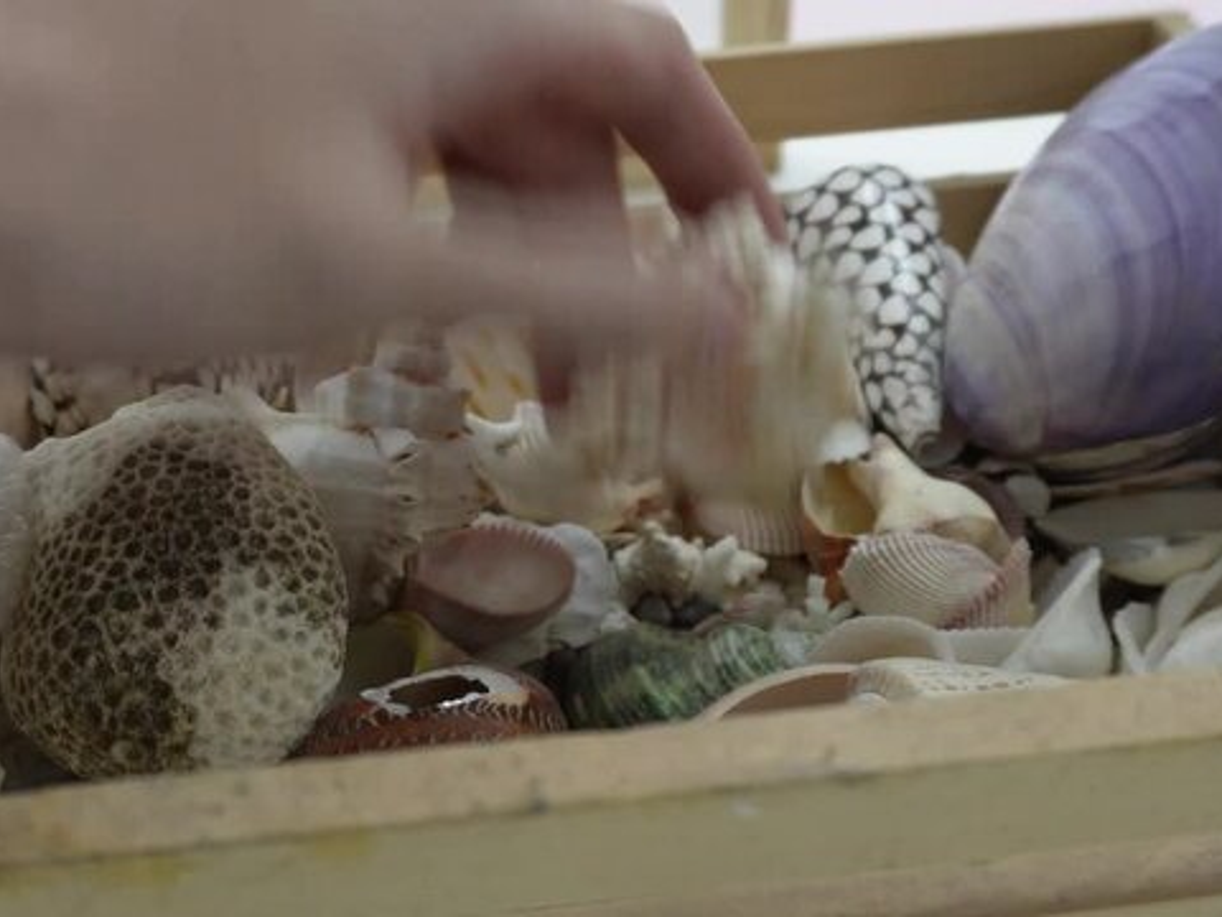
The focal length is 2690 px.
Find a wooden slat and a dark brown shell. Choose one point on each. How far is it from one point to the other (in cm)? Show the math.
Wooden slat: at (907, 85), depth: about 70.0 cm
Dark brown shell: at (439, 711), depth: about 51.6 cm
Difference in the image plane: about 18.5 cm
Depth difference = 70.0 - 51.6 = 18.4 cm
Straight-line distance = sqrt(difference in the image plane^2 + depth difference^2) = sqrt(18.5^2 + 18.4^2) = 26.1 cm
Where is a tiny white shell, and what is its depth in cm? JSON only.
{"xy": [1159, 531], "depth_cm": 62.3}
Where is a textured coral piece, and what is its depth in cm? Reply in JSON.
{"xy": [174, 594], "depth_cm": 49.2}
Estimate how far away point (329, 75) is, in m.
0.43
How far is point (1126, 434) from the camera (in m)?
0.62
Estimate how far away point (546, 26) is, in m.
0.49
